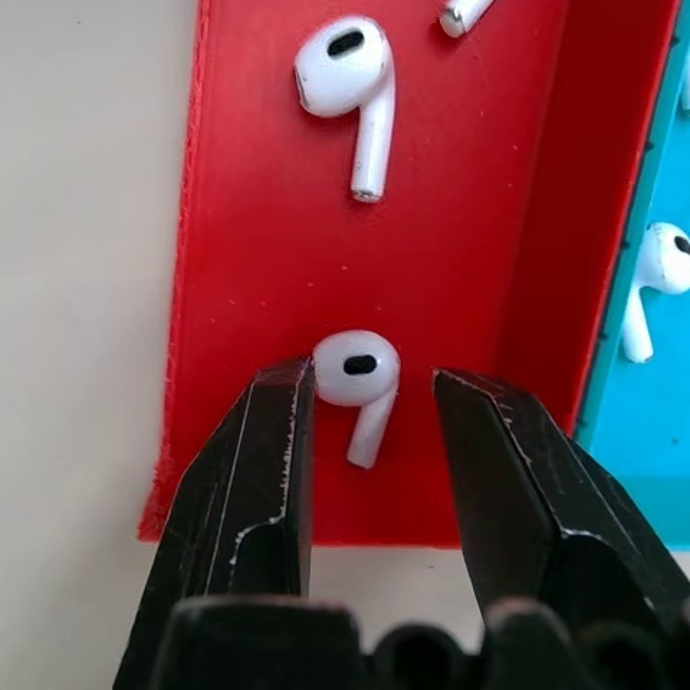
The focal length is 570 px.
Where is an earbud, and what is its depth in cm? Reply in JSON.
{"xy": [344, 65], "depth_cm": 9.6}
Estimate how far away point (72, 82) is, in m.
0.099
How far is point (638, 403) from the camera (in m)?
0.132
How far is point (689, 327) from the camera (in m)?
0.131
